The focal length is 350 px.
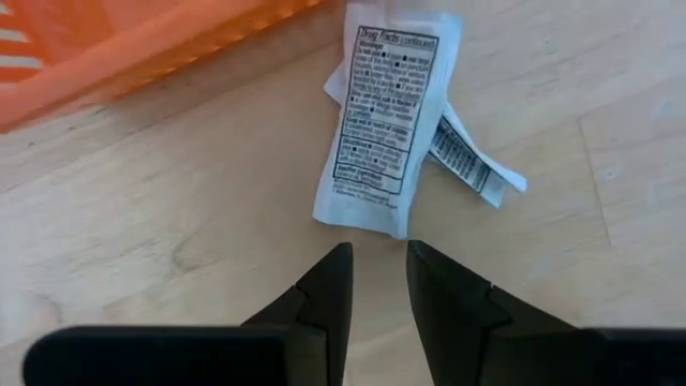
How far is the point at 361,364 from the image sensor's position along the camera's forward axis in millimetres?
125

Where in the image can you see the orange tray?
(128,48)

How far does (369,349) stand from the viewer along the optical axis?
12.4 cm

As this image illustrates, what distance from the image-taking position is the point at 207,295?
0.119m

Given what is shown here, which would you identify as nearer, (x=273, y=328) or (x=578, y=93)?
(x=273, y=328)

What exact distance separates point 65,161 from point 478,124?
12.9 centimetres

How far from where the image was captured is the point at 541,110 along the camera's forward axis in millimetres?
105

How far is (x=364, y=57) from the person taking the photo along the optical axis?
0.097 m

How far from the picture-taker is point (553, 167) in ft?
0.357

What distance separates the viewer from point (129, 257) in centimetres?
11.6

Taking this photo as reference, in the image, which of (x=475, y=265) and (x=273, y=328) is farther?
(x=475, y=265)

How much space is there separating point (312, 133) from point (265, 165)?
0.059 feet

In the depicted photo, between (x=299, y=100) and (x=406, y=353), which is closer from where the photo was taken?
(x=299, y=100)

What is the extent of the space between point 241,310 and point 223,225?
0.102 feet

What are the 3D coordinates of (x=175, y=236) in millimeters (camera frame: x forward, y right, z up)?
(114, -56, -14)

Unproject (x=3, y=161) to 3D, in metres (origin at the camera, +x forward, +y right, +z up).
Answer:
(0.108, -0.107, 0.011)

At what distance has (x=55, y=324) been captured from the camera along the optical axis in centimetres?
12.2

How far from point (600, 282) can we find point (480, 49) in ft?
0.290
